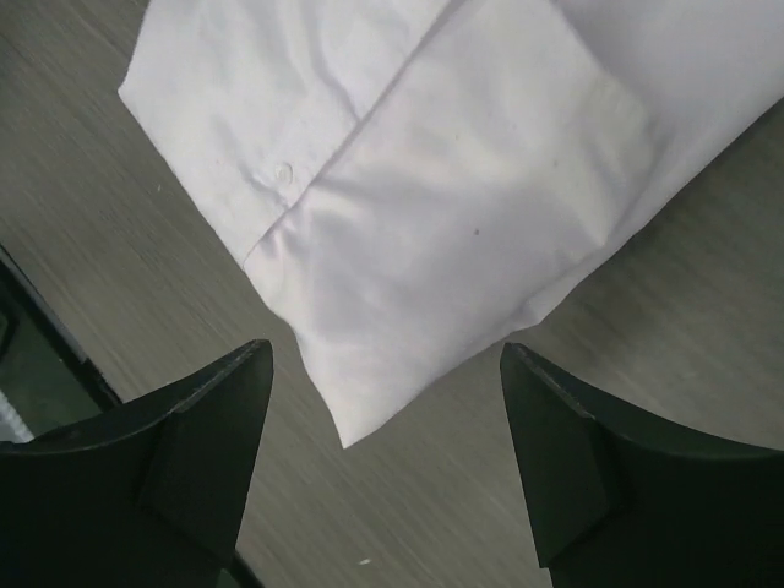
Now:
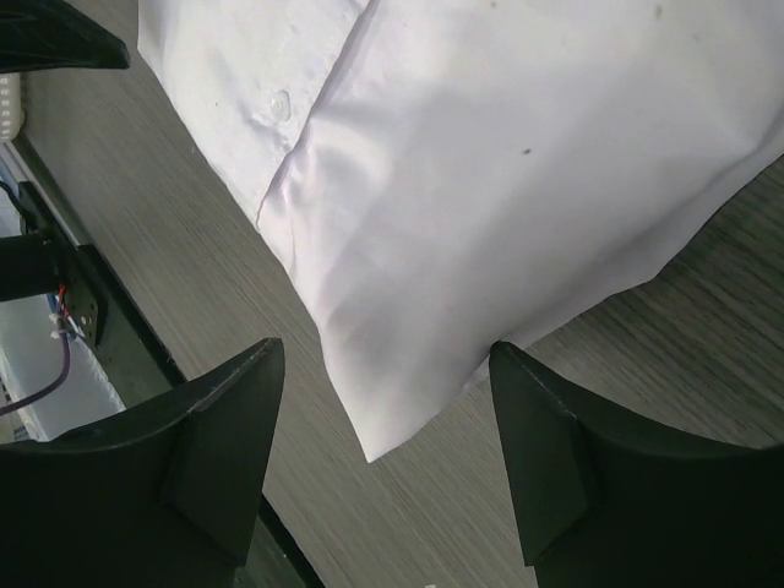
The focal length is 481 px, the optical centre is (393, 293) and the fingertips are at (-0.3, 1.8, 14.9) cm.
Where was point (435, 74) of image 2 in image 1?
[411, 171]
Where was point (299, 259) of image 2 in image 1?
[289, 291]
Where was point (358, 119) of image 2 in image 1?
[349, 193]
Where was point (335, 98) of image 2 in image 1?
[328, 175]
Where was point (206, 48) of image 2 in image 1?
[211, 117]
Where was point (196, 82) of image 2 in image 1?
[197, 141]
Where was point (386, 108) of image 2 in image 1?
[370, 188]
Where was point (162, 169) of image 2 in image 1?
[119, 199]
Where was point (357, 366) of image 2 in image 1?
[342, 371]
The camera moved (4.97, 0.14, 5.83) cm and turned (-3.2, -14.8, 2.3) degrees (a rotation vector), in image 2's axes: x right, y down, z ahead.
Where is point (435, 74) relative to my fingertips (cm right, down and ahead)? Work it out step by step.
In image 1: (411, 171)
Lens distortion: small
Without the rotation = (411, 171) rotated by (3.2, 14.8, -2.3) degrees = (535, 133)
Parallax in x = 535 - 435 = 100 px
Pixels from centre = 535 - 393 = 142 px
Depth = (focal length * move right - pixels from centre * move ahead) / parallax = (481 * 4.97 - 142 * 5.83) / 100 = (2390.57 - 827.86) / 100 = 1562.71 / 100 = 15.6 cm
Right of the camera = (x - centre x) * depth / focal length = (435 - 393) * 15.6 / 481 = 1.4 cm
Down from the camera = (y - centre y) * depth / focal length = (74 - 293) * 15.6 / 481 = -7.1 cm
Offset = (right, down, depth) - fingertips = (1.4, -7.1, 15.6) - (-0.3, 1.8, 14.9) = (1.7, -8.9, 0.7) cm
Between the fingers? no
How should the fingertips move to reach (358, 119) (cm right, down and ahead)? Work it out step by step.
In image 1: (349, 193)
Lens distortion: small
Without the rotation = (349, 193) rotated by (3.2, 14.8, -2.3) degrees = (470, 163)
Parallax in x = 470 - 358 = 112 px
Pixels from centre = 470 - 393 = 77 px
Depth = (focal length * move right - pixels from centre * move ahead) / parallax = (481 * 4.97 - 77 * 5.83) / 112 = (2390.57 - 448.91) / 112 = 1941.66 / 112 = 17.3 cm
Right of the camera = (x - centre x) * depth / focal length = (358 - 393) * 17.3 / 481 = -1.3 cm
Down from the camera = (y - centre y) * depth / focal length = (119 - 293) * 17.3 / 481 = -6.3 cm
Offset = (right, down, depth) - fingertips = (-1.3, -6.3, 17.3) - (-0.3, 1.8, 14.9) = (-1.0, -8.1, 2.4) cm
Between the fingers? no
